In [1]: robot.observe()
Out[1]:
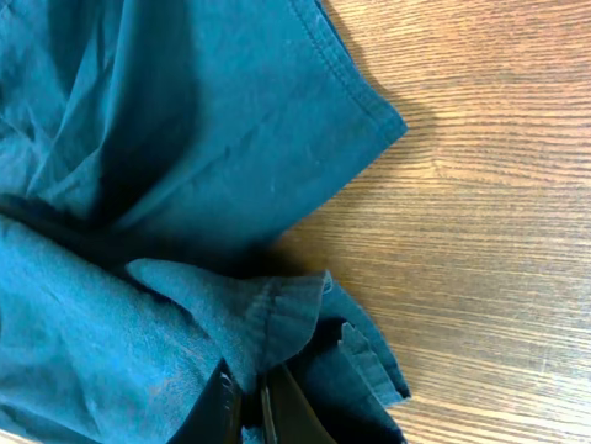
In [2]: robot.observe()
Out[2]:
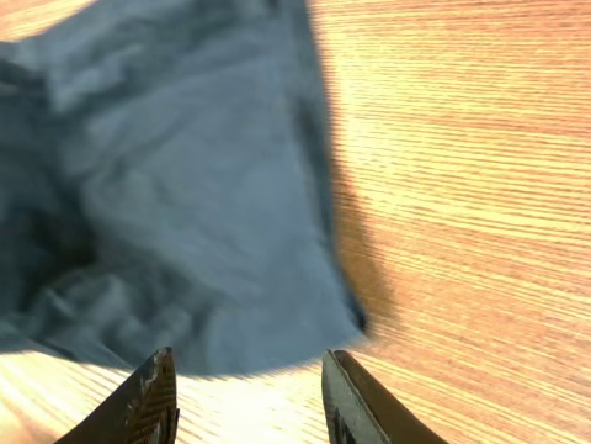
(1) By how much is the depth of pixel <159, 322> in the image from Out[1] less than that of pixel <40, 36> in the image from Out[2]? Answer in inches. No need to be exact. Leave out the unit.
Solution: 7
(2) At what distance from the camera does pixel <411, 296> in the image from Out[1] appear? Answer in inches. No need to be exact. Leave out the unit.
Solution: 9
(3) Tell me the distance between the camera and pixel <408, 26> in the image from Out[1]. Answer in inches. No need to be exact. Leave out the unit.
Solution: 8
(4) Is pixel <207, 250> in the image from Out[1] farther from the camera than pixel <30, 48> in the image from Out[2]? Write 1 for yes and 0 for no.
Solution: 0
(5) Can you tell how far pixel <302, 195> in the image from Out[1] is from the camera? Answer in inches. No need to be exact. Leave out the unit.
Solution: 9
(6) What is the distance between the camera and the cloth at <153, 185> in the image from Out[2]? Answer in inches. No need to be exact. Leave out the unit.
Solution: 12
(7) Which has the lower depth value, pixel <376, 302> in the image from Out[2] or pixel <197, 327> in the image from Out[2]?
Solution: pixel <376, 302> in the image from Out[2]
